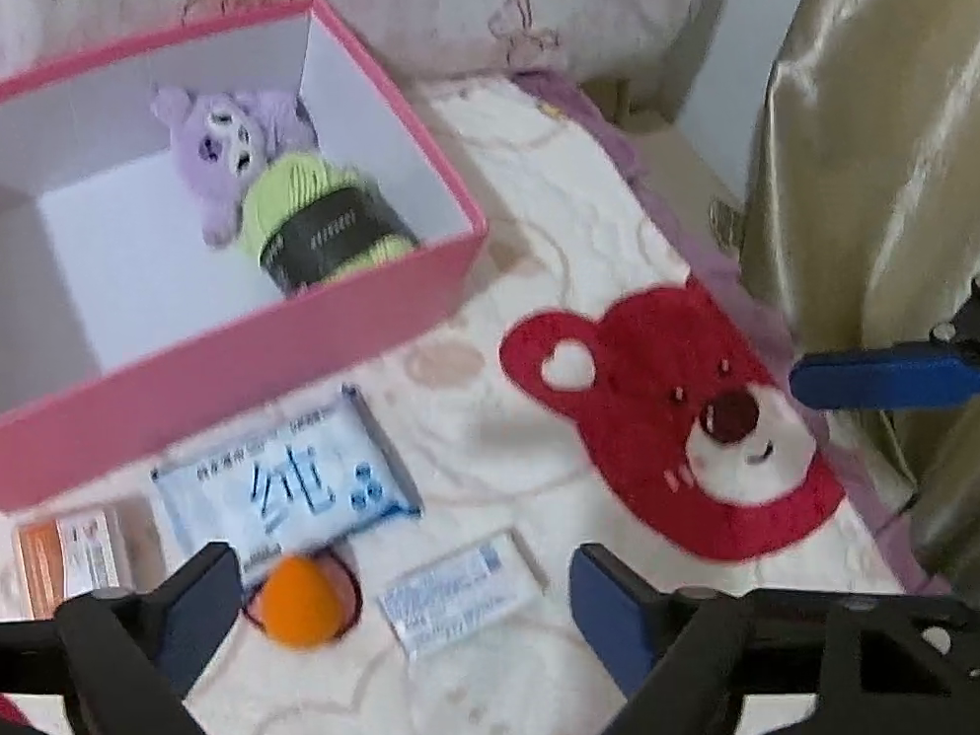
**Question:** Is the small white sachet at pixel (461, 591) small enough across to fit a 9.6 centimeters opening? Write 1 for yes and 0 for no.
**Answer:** 1

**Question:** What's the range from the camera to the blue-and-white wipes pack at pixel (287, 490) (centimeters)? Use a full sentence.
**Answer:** The distance between the lens and the blue-and-white wipes pack at pixel (287, 490) is 39.0 centimeters.

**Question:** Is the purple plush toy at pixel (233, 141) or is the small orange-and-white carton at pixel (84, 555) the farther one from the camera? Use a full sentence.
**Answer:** Measured from the camera, the farther of the purple plush toy at pixel (233, 141) and the small orange-and-white carton at pixel (84, 555) is the purple plush toy.

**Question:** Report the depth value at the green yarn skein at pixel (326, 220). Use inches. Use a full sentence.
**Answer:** The green yarn skein at pixel (326, 220) sits 15.6 inches from the camera.

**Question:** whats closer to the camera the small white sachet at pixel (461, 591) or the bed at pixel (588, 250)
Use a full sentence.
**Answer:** Between the small white sachet at pixel (461, 591) and the bed at pixel (588, 250), the one that comes first in depth is the small white sachet.

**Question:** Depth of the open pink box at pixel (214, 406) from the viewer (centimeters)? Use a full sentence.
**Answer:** The open pink box at pixel (214, 406) has a depth from the camera of 38.8 centimeters.

